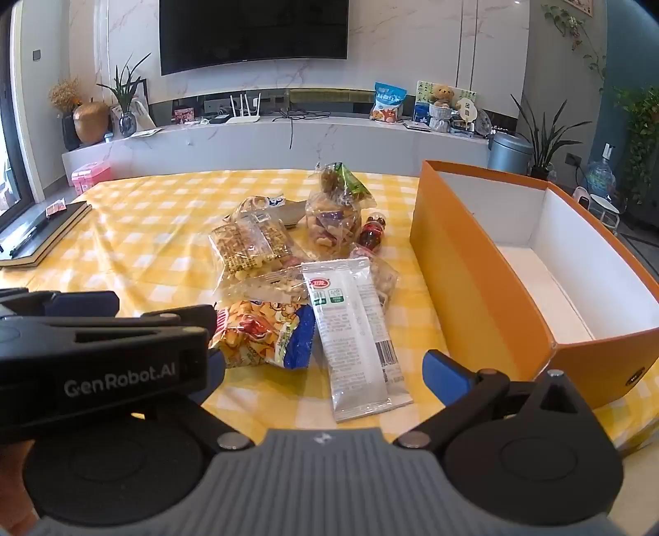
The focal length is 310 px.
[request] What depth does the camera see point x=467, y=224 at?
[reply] Approximately 23.0 cm
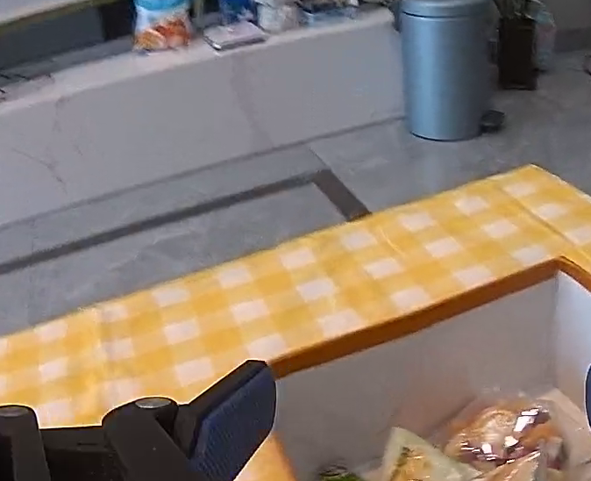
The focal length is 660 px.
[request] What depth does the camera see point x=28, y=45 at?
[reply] Approximately 168.8 cm
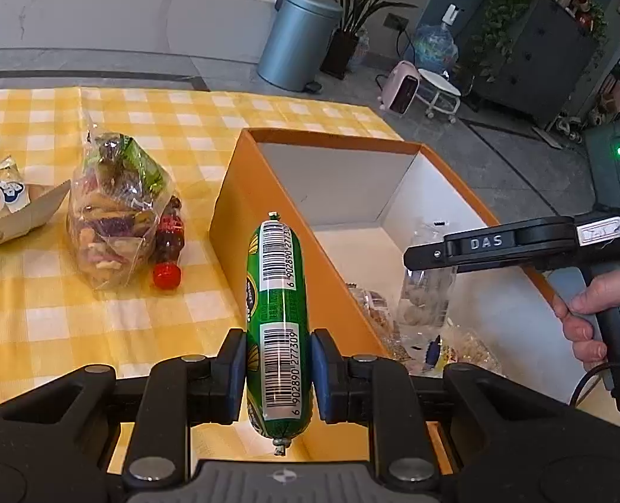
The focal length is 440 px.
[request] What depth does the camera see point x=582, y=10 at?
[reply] Approximately 246.7 cm
